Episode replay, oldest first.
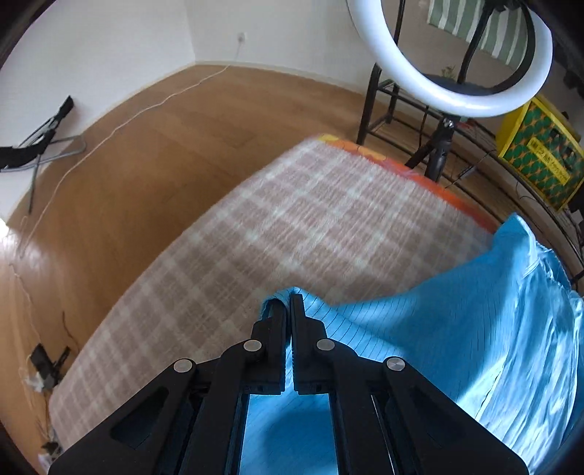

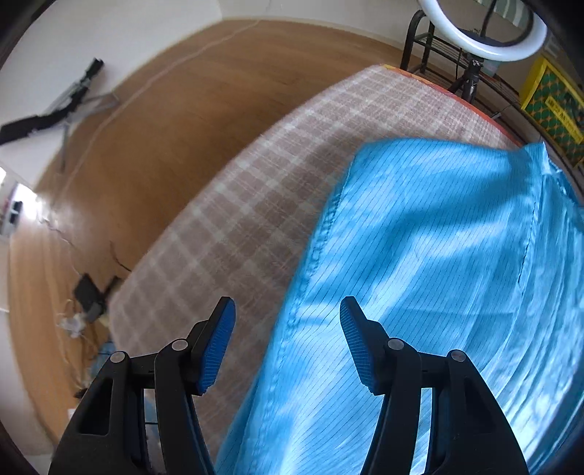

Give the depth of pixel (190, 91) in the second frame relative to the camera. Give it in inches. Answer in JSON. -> {"value_in": 31.7}
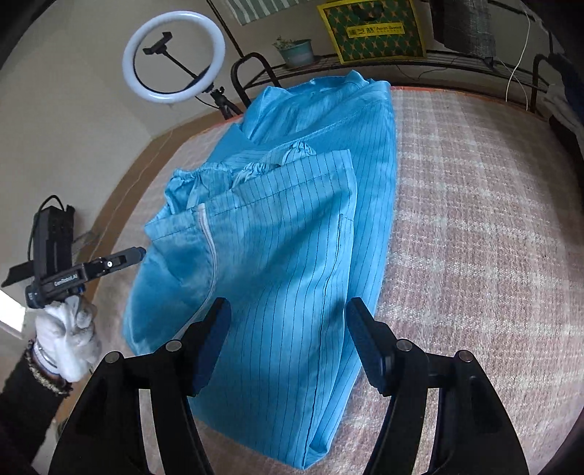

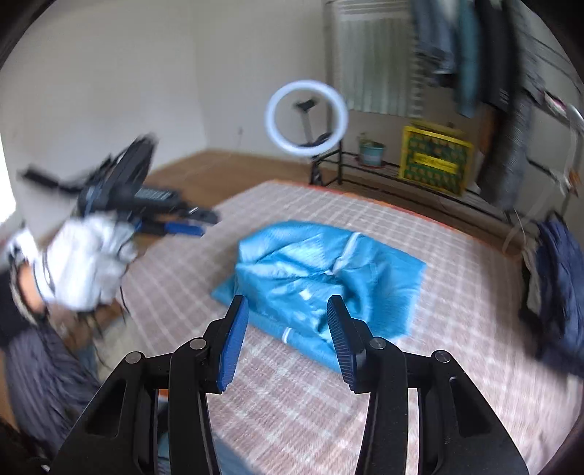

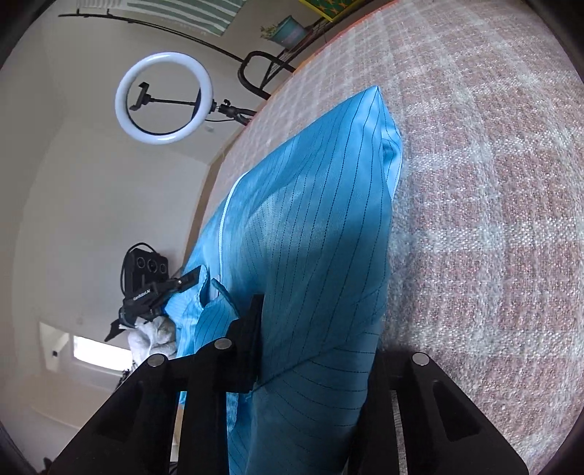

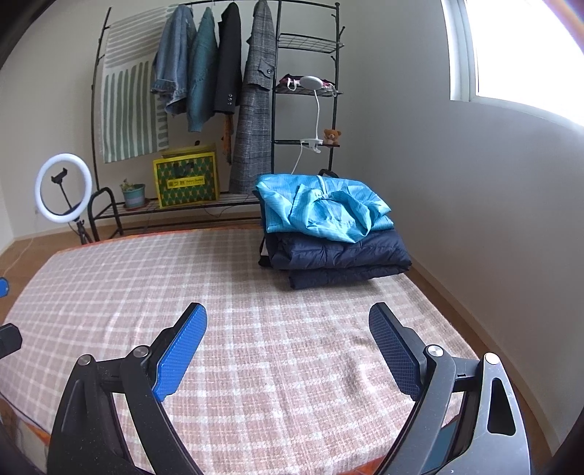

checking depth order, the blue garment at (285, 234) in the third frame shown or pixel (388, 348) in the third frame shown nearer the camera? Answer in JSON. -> {"value": "pixel (388, 348) in the third frame shown"}
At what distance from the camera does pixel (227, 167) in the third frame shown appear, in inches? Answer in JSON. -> {"value_in": 8.6}
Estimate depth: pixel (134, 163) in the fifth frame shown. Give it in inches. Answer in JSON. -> {"value_in": 78.9}
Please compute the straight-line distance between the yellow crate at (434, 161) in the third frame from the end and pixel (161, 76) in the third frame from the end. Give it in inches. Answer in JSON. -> {"value_in": 101.3}
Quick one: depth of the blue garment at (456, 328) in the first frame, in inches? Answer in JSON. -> {"value_in": 5.2}
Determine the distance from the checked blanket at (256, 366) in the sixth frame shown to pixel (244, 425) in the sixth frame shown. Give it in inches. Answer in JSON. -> {"value_in": 3.8}
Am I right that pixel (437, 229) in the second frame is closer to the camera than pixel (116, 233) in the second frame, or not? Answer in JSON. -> {"value": true}
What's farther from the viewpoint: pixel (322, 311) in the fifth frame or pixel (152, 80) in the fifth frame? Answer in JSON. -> {"value": "pixel (152, 80) in the fifth frame"}
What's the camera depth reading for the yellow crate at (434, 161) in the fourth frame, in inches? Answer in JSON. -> {"value_in": 31.3}
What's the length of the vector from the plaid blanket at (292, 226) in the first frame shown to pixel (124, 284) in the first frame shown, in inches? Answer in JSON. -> {"value_in": 22.3}
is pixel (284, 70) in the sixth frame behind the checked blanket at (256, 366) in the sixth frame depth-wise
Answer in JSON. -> {"value": true}
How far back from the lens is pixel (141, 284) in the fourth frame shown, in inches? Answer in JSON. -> {"value_in": 16.9}
